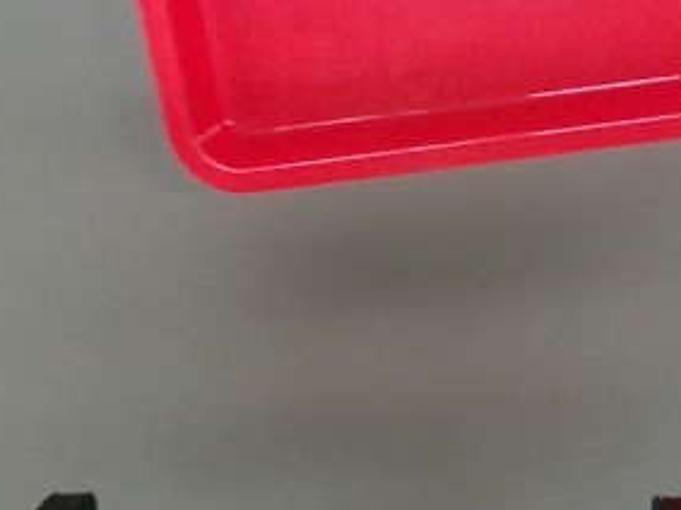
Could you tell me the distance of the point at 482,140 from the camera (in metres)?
0.459

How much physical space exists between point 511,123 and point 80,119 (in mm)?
227

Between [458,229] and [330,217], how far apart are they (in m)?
0.070

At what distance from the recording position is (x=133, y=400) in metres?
0.565

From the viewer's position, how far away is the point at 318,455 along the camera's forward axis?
567 millimetres

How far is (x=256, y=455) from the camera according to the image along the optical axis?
571 millimetres

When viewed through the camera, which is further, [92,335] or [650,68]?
[92,335]

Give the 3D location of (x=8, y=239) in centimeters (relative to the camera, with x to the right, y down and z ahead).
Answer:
(-18.1, -1.0, 53.5)

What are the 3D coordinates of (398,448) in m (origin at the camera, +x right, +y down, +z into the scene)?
(0.035, 0.113, 0.560)

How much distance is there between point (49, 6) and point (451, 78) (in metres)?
0.210

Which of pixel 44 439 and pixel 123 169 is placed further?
pixel 44 439

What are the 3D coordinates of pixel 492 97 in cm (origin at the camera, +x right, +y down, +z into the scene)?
(7.9, -8.2, 47.6)

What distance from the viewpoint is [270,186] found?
0.482m

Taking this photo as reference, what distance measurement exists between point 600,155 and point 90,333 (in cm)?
30.2

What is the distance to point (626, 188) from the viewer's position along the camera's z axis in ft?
1.601

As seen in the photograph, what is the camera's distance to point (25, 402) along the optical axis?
0.573 meters

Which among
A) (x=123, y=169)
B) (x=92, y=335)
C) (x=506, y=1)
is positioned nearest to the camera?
(x=506, y=1)

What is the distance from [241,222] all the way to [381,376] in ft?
0.392

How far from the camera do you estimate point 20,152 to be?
1.691 ft

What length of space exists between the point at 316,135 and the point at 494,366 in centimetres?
16.8

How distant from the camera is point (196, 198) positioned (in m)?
0.515

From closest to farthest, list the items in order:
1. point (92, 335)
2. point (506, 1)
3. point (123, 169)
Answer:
point (506, 1) → point (123, 169) → point (92, 335)
